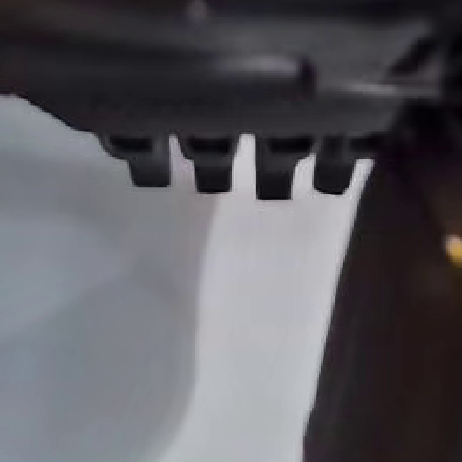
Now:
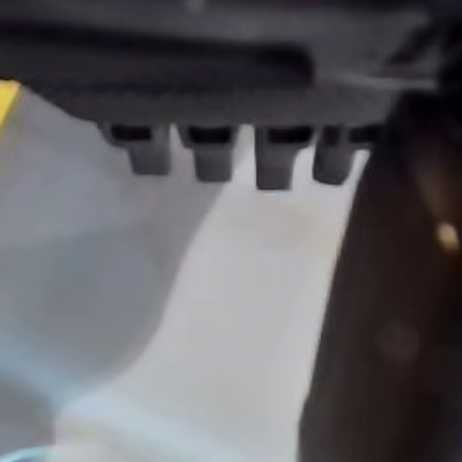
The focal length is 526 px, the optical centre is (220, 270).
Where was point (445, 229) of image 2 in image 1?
on the gripper
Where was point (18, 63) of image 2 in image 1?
on the gripper
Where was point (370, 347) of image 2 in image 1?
on the gripper
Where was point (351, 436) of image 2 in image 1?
on the gripper
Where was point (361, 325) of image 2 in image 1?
on the gripper
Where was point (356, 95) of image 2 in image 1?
on the gripper
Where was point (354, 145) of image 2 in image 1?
on the gripper
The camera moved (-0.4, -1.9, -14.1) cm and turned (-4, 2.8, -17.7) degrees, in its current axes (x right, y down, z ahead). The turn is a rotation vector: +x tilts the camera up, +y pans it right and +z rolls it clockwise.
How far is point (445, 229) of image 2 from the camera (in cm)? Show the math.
Same point in image 1: it moves with the camera, so can't triangulate
Estimated depth: about 5.0 cm
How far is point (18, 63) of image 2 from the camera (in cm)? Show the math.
Same point in image 1: it moves with the camera, so can't triangulate
Estimated depth: about 5.5 cm
